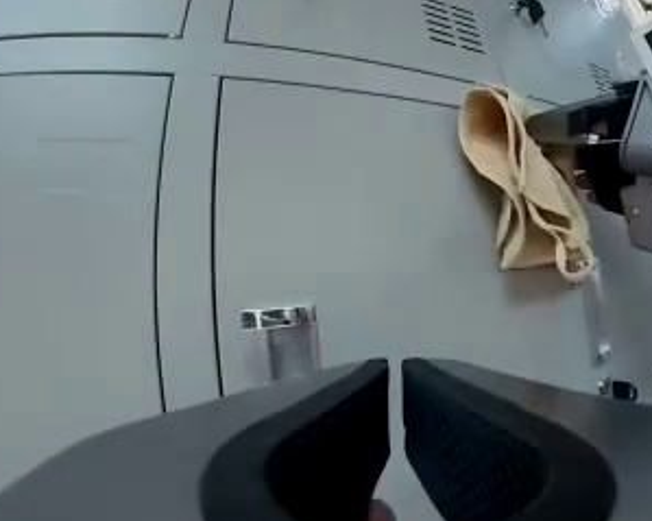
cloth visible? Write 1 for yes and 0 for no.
1

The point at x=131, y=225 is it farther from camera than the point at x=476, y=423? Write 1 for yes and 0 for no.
1

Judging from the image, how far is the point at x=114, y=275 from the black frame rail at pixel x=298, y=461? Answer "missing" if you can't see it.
missing

